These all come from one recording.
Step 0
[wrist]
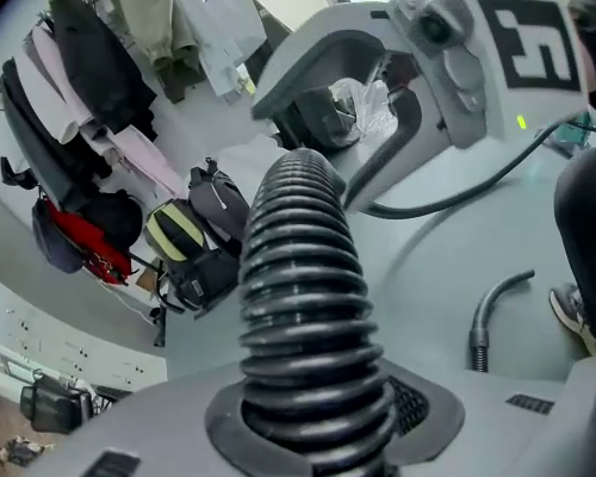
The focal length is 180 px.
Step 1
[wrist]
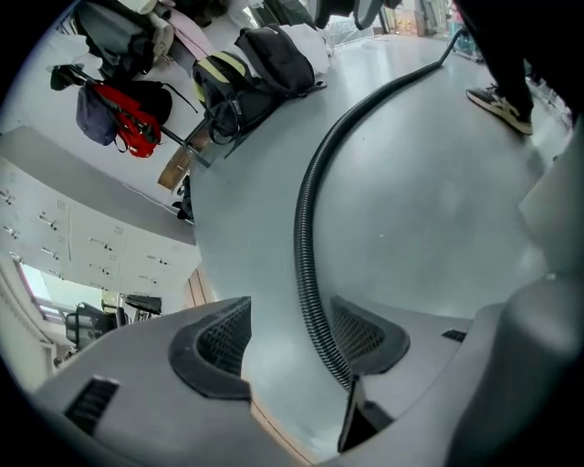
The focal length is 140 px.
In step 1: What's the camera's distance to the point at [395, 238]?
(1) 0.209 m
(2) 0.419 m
1

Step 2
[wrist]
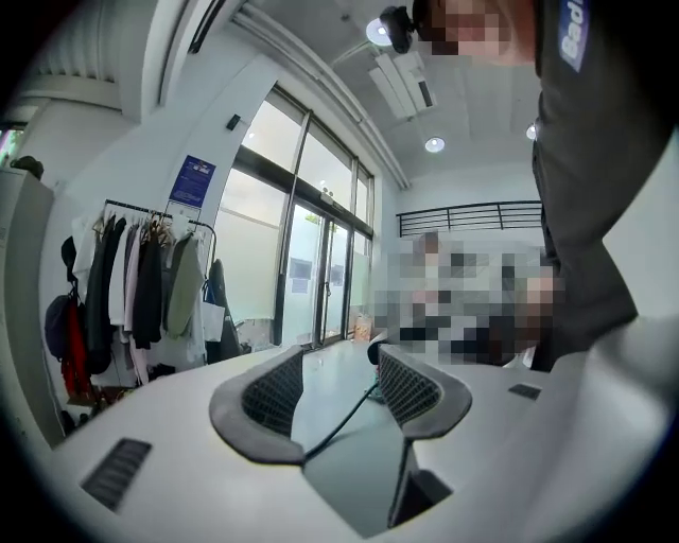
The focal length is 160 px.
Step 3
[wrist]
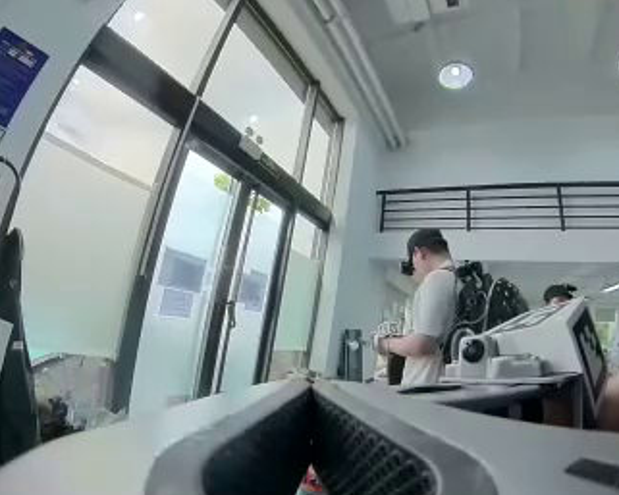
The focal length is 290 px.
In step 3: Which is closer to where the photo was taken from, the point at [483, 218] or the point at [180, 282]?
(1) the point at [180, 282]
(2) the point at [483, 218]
1

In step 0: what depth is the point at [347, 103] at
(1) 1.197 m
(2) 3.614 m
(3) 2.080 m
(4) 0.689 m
1

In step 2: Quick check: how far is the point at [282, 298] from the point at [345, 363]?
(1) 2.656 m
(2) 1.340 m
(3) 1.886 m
2

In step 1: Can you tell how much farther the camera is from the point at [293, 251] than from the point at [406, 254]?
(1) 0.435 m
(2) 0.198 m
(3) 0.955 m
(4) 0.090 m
4

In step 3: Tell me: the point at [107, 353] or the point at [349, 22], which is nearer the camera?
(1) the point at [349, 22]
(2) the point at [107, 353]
2

